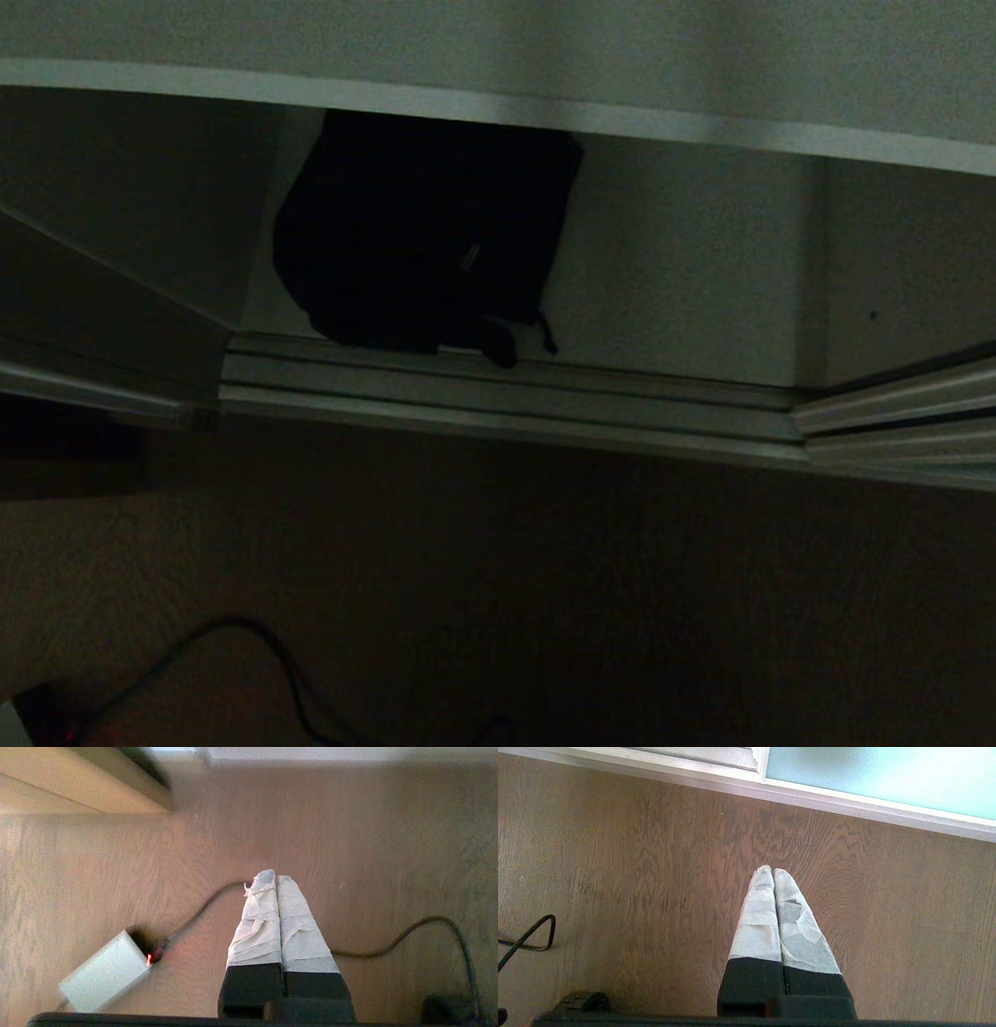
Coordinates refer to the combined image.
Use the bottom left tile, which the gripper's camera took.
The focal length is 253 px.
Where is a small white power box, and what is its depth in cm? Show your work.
Pixel: (103, 976)
Edges: (89, 958), (119, 995)
Span in pixels = sqrt((119 - 89)^2 + (995 - 958)^2) = 48 px
Actual span ≈ 11.0 cm
Distance = focal length * actual span / span in pixels = 253 * 11.0 / 48 = 58.0 cm
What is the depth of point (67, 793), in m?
0.415
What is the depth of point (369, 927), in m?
0.569
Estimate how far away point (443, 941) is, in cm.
55.9
